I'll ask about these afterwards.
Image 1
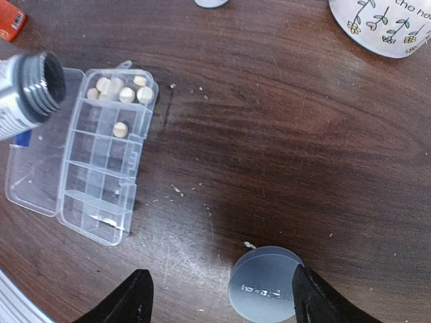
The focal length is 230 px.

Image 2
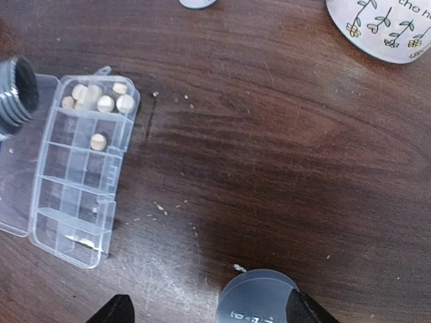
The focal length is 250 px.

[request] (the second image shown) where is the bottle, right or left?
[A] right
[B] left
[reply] B
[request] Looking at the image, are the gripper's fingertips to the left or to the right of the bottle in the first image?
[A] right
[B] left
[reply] A
